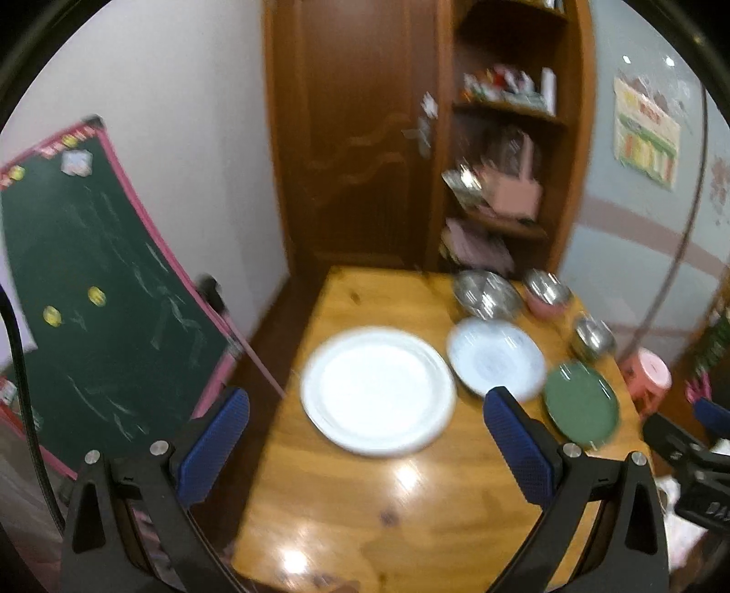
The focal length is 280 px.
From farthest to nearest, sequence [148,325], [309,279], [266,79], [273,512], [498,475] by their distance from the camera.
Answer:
1. [309,279]
2. [266,79]
3. [148,325]
4. [498,475]
5. [273,512]

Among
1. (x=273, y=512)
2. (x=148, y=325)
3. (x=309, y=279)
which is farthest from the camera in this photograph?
(x=309, y=279)

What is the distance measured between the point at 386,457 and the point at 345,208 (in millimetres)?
1380

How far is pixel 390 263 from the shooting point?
1677 millimetres

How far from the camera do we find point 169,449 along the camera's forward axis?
62mm

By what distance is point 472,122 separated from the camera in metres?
1.062

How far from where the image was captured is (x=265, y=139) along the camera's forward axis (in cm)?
120.5

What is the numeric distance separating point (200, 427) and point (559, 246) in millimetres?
1020

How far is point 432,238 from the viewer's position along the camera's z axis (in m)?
1.506

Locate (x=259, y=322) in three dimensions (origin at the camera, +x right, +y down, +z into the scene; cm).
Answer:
(-55.2, 6.9, 143.8)

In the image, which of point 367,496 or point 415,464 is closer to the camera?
point 367,496

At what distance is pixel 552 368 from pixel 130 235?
853mm

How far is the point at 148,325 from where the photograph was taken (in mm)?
443

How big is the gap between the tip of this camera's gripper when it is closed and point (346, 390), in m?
0.307

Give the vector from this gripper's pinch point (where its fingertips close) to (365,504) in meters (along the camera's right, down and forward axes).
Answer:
(0.003, 0.206, 0.156)

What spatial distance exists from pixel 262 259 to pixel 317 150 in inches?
25.49

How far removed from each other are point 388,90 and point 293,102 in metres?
0.485

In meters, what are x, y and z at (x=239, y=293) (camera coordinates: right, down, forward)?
(-0.573, -0.074, 1.216)

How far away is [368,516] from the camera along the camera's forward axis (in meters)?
0.274

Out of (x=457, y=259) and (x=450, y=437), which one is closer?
(x=450, y=437)

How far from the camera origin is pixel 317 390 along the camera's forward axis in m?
0.414

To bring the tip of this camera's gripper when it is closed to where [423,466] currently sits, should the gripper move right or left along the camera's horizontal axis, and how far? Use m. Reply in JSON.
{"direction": "right", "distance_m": 0.080}

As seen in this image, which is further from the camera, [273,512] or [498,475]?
[498,475]

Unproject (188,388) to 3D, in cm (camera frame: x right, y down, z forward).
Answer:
(-37.8, 17.0, 50.8)

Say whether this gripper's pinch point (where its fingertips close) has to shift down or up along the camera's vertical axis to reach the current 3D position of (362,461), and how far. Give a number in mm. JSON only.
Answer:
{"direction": "down", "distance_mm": 167}

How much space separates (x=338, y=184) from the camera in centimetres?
139.9

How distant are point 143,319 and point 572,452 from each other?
0.626 meters
